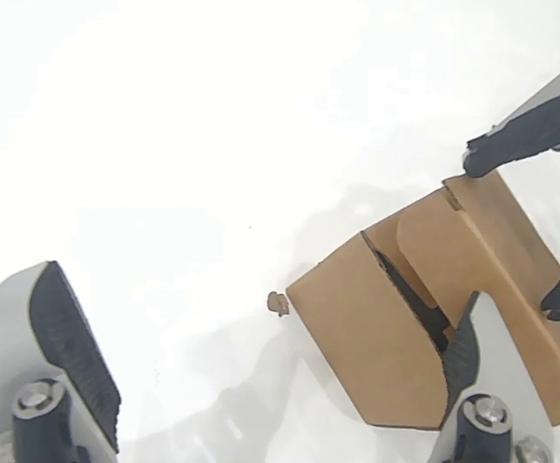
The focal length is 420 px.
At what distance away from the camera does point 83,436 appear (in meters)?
0.072

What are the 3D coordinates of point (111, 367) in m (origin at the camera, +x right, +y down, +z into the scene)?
(-0.074, 0.059, 0.175)

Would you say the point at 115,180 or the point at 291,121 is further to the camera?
the point at 291,121

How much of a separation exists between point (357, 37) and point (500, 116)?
0.130 metres

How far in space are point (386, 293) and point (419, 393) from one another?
49 millimetres

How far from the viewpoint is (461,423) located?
0.246 ft

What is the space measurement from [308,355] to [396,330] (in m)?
0.063

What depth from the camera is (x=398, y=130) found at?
0.295m

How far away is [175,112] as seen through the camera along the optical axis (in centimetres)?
23.9

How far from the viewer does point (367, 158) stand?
0.275m

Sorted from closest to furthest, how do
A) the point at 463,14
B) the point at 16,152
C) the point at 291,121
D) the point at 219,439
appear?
the point at 219,439 < the point at 16,152 < the point at 291,121 < the point at 463,14

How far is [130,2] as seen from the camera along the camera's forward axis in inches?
10.17

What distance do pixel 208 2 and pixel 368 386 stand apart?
10.00 inches

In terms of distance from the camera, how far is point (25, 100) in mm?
210

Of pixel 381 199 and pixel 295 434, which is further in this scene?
pixel 381 199

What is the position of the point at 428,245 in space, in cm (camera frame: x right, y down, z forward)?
(4.7, 0.5, 13.2)

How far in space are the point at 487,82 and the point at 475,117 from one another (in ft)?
0.147

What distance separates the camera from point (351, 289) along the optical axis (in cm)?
17.0

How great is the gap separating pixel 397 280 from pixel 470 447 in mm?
81

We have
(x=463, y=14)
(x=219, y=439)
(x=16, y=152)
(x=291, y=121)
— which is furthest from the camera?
(x=463, y=14)

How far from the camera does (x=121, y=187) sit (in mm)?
210

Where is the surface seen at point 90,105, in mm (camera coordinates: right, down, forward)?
(-100, -66, 222)

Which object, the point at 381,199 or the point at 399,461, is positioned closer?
the point at 399,461
